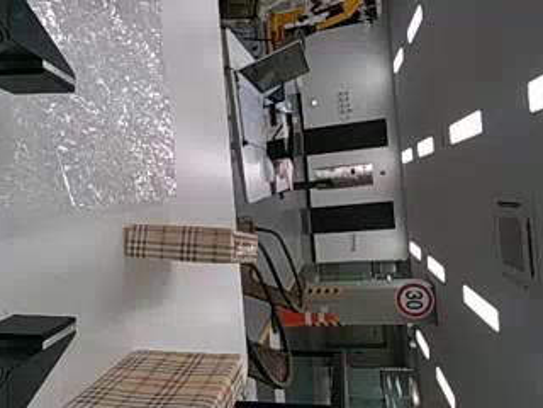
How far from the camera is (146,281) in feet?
1.224

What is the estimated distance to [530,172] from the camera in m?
3.560

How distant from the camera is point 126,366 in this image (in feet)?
1.000

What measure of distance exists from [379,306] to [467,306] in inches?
94.70

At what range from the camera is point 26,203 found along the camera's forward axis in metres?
0.219

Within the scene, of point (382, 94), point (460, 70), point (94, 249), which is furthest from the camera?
point (382, 94)

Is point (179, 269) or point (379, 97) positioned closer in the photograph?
point (179, 269)

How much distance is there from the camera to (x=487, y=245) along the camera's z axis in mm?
4721

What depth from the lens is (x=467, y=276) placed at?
5.582 m

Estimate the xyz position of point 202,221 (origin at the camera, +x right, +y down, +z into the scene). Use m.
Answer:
(-0.104, 0.027, 0.548)

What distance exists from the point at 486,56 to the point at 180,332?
16.181ft

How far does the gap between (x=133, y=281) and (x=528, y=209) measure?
13.762ft

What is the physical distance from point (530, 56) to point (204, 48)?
378.1 cm

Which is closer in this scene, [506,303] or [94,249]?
[94,249]

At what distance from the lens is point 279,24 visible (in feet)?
20.918

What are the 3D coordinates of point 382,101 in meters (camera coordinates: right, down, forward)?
(2.712, -2.538, 9.299)

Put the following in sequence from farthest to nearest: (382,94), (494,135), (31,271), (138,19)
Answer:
(382,94), (494,135), (138,19), (31,271)

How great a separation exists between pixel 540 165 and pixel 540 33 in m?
1.102

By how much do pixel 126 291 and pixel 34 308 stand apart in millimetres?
109

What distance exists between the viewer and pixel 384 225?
31.345 ft

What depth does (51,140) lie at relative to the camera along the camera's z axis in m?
0.224

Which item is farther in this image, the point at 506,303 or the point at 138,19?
the point at 506,303

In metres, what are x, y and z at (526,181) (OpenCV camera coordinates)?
(2.394, -0.217, 3.644)
